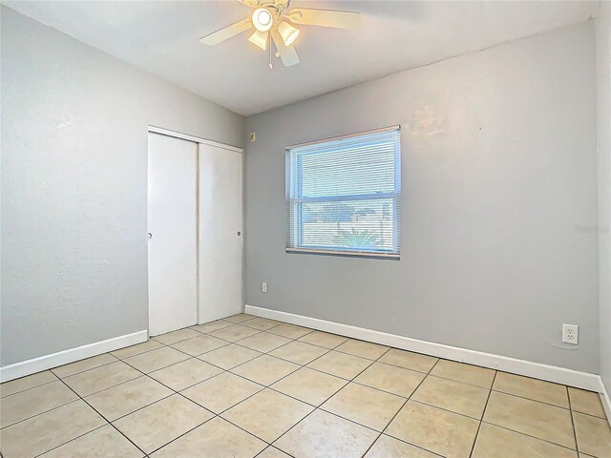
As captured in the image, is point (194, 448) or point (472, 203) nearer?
point (194, 448)

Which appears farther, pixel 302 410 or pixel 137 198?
pixel 137 198

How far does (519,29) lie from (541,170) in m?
0.97

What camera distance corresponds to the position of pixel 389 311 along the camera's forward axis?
9.36ft

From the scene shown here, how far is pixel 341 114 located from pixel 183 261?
2262mm

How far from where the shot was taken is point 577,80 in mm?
2100

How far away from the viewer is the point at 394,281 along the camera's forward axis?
2832 millimetres

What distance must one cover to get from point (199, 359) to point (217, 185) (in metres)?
1.97

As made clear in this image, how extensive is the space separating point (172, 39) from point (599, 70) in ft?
9.66

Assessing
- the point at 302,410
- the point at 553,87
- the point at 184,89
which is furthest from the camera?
the point at 184,89

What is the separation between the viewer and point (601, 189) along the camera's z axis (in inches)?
75.9

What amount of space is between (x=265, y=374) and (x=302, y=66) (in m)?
2.53

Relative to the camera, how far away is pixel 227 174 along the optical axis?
3.86 m

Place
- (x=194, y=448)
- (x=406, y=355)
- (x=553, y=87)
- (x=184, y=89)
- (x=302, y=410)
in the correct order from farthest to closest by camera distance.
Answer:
(x=184, y=89) > (x=406, y=355) > (x=553, y=87) > (x=302, y=410) > (x=194, y=448)

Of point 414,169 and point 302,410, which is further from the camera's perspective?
point 414,169

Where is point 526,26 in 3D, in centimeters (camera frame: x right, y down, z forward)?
(148, -136, 213)

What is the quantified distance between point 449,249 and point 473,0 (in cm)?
169

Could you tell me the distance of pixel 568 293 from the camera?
2119 mm

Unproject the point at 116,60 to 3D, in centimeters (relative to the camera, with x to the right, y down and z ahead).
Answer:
(-166, -148, 279)

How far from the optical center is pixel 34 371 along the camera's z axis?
2.32 m

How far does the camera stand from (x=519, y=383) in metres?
2.15

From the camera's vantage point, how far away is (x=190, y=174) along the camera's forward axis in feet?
11.5

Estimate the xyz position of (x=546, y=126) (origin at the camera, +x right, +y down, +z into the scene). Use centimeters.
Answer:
(166, -71, 219)
